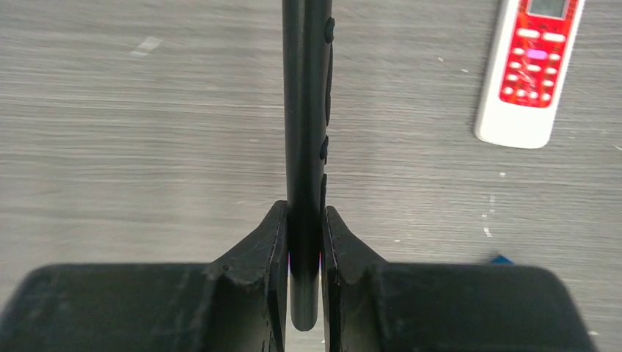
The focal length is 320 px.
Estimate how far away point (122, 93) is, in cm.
25.8
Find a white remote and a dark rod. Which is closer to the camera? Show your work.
White remote: at (538, 22), depth ~ 23.2 cm
Dark rod: at (307, 21), depth ~ 7.9 cm
Depths: 7.9 < 23.2
Closer to the camera: dark rod
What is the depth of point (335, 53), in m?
0.252
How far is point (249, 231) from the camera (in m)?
0.272
